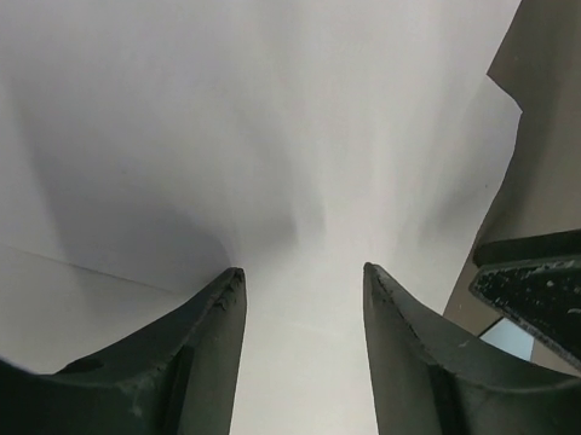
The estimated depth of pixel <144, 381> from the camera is 0.06 meters.
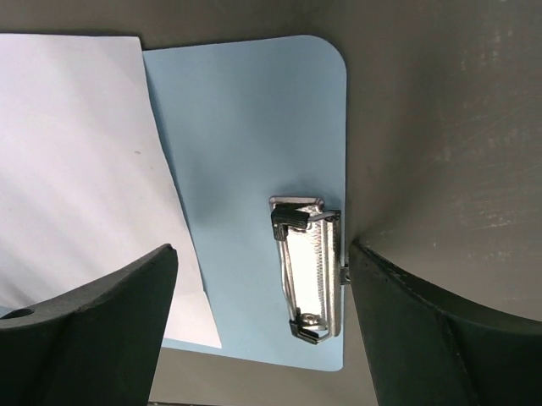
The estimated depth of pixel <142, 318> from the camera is 0.11 meters.
